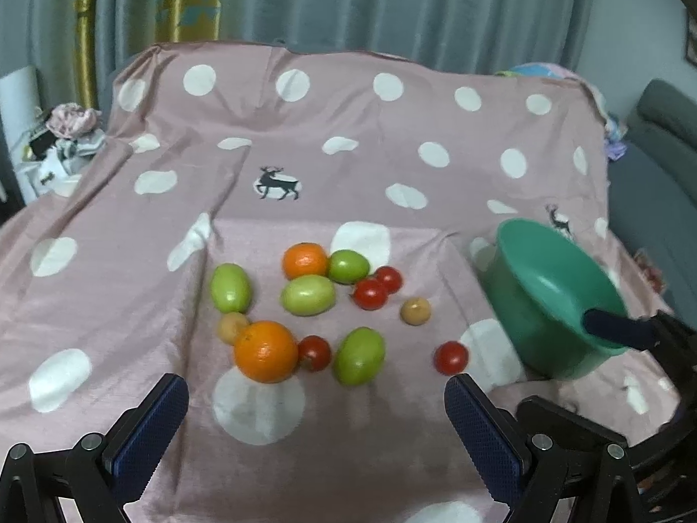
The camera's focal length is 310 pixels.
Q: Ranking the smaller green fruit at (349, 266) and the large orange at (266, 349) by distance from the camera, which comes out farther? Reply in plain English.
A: Given the smaller green fruit at (349, 266) and the large orange at (266, 349), the farther one from the lens is the smaller green fruit.
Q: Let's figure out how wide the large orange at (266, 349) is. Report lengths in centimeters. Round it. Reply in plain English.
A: A gripper closing on the large orange at (266, 349) needs an opening of about 5 cm.
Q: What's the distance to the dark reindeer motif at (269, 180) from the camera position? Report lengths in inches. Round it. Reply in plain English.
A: In camera coordinates, the dark reindeer motif at (269, 180) has a depth of 17 in.
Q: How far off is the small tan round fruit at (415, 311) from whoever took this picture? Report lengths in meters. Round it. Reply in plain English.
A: From the viewpoint of this photo, the small tan round fruit at (415, 311) is 0.27 m away.
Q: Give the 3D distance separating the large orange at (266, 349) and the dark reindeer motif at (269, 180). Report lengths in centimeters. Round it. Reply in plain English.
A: Measured point to point, the large orange at (266, 349) and the dark reindeer motif at (269, 180) are 31 cm apart.
